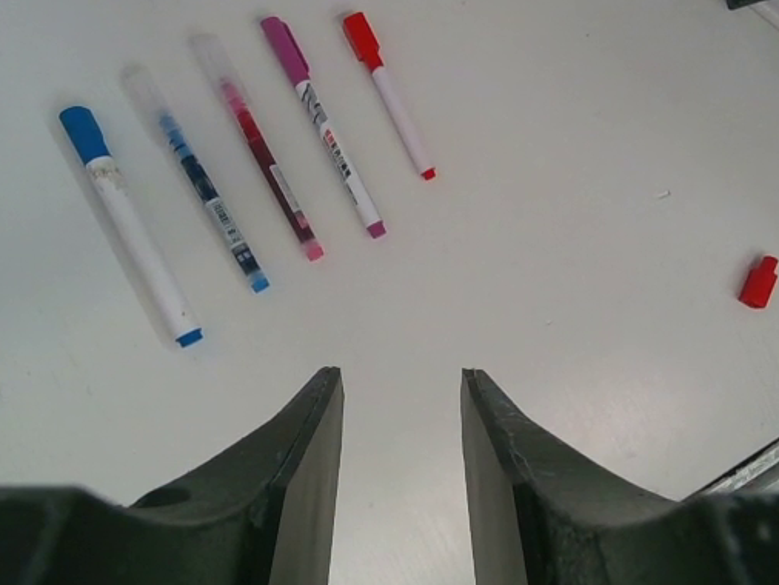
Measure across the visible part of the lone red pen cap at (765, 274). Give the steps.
Physical span ≈ 3.6 cm
Opposite edges: (750, 305), (774, 257)
Apparent span = √((774 - 750)² + (305 - 257)²) = 54 px
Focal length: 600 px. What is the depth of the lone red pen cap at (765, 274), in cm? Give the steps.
Depth = focal length × physical span / apparent span = 600 × 3.6 / 54 = 40.0 cm
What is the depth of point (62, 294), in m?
0.329
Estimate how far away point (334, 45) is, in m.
0.358
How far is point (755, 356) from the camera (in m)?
0.391
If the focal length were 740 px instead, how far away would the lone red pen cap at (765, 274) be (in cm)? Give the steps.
Depth = focal length × physical span / apparent span = 740 × 3.6 / 54 = 49.3 cm
